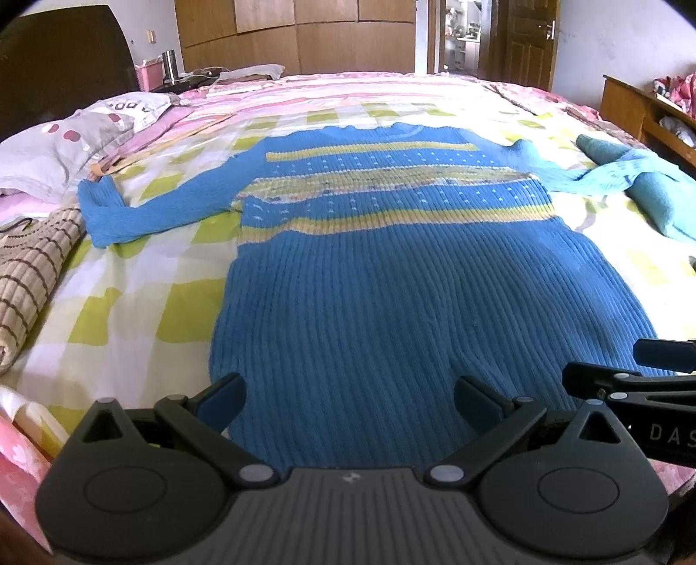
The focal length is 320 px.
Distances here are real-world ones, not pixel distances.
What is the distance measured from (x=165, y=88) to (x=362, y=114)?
4.011 feet

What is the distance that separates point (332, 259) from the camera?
0.777ft

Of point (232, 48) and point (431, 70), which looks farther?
point (431, 70)

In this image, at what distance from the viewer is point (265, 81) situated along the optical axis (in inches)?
41.26

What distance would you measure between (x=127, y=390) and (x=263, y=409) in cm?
9.7

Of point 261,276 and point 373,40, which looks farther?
point 373,40

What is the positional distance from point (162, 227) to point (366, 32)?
2.27 meters

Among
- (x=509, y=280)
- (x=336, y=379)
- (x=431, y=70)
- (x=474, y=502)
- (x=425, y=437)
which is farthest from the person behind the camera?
(x=431, y=70)

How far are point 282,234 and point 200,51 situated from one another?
239.0 centimetres

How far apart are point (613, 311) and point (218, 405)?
0.899 ft

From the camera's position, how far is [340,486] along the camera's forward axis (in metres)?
0.06

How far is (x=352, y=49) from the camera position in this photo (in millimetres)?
1750

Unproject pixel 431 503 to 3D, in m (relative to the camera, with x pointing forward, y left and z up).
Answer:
(0.050, -0.015, -0.037)

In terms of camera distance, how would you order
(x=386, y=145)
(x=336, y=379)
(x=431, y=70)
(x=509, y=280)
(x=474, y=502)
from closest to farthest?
(x=474, y=502)
(x=336, y=379)
(x=509, y=280)
(x=386, y=145)
(x=431, y=70)

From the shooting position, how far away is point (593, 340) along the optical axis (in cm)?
18.0

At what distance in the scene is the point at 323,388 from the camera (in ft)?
0.55

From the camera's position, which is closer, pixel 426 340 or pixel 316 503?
pixel 316 503

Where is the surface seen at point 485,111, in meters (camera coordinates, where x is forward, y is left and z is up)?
(0.618, -0.315, 0.447)

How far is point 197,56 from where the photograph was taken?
1.61 metres

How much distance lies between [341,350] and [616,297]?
0.23 meters

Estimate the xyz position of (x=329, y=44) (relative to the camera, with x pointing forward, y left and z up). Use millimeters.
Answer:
(1707, 142, 1767)

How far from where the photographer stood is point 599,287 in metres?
0.21

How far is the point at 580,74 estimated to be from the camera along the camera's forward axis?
145.6cm
